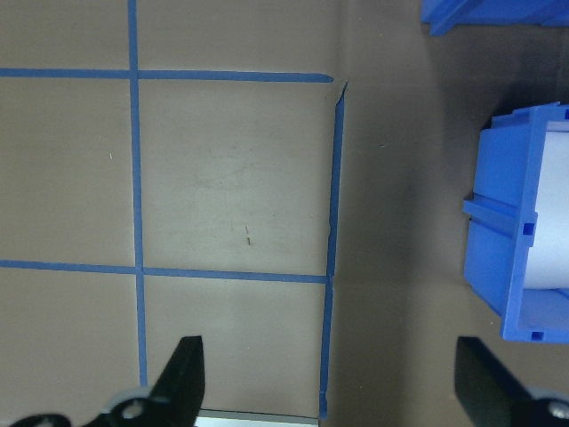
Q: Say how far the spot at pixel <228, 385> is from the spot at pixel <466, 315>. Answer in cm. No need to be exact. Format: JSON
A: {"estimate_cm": 31}
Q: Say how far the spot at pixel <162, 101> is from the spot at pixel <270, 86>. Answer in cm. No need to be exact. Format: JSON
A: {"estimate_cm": 13}
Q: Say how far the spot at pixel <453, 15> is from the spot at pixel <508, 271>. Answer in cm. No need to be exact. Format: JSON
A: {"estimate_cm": 25}
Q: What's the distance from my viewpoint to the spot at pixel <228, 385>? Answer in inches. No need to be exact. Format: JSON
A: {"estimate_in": 21}
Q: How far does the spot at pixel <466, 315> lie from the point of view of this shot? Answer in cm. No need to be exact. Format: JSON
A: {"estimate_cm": 50}
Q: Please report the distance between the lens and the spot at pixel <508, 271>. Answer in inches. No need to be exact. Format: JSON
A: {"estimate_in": 15}
